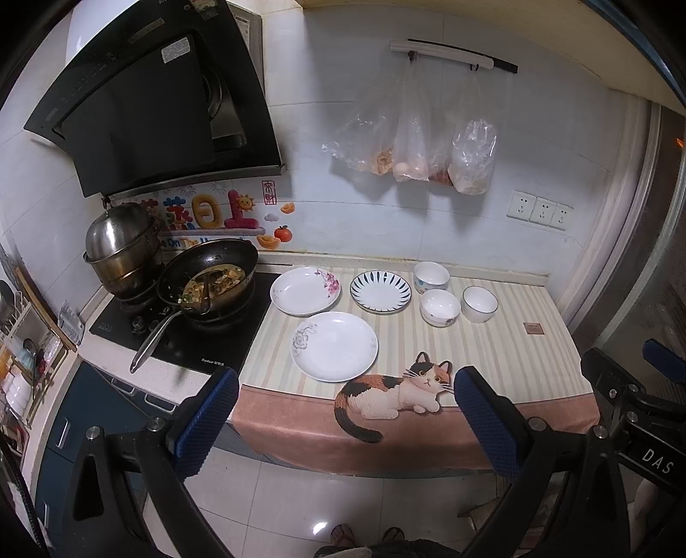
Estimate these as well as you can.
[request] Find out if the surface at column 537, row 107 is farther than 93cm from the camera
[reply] no
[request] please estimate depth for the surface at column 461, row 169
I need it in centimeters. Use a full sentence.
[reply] The depth of the surface at column 461, row 169 is 55.0cm.
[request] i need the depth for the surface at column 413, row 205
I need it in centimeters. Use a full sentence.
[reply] The camera is separated from the surface at column 413, row 205 by 77.1cm.
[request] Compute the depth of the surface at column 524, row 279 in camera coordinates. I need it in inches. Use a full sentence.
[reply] The surface at column 524, row 279 has a depth from the camera of 35.0in.
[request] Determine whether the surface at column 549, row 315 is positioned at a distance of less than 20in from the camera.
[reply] no
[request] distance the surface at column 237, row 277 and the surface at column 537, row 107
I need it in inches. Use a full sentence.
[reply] In the real scene, the surface at column 237, row 277 and the surface at column 537, row 107 are separated by 41.4in, point to point.
